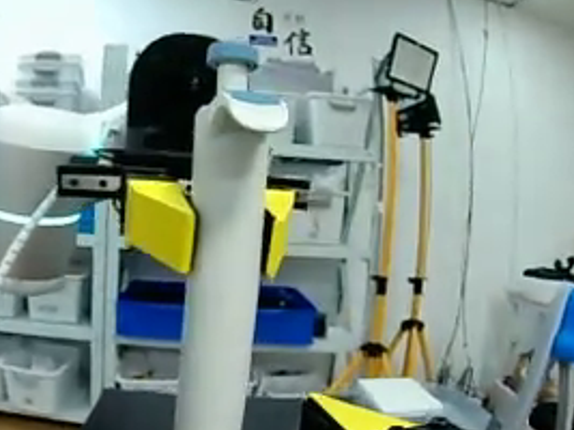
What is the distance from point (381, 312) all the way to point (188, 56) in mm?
1804

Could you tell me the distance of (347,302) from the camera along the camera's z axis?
241.4cm

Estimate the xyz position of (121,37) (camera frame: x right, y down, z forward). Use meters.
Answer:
(-0.873, -1.019, 2.302)

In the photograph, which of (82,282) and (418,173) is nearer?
(82,282)

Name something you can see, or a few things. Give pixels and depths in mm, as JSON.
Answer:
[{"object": "pipette", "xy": [218, 276], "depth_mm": 141}]

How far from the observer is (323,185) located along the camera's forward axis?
6.048ft

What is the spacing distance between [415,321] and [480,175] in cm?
111.6

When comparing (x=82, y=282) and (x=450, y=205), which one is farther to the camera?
(x=450, y=205)

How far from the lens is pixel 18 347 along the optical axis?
73.92 inches

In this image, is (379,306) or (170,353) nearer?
(379,306)

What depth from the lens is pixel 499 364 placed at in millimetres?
2730

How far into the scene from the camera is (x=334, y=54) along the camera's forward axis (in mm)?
2522

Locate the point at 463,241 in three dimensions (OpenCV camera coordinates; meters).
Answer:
(1.098, 0.144, 2.640)

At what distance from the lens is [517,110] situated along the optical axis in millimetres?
2768

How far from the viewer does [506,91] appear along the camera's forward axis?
2.754 metres

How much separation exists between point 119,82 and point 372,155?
3.754 feet

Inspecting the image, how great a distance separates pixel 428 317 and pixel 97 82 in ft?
7.640

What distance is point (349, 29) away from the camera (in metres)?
2.544
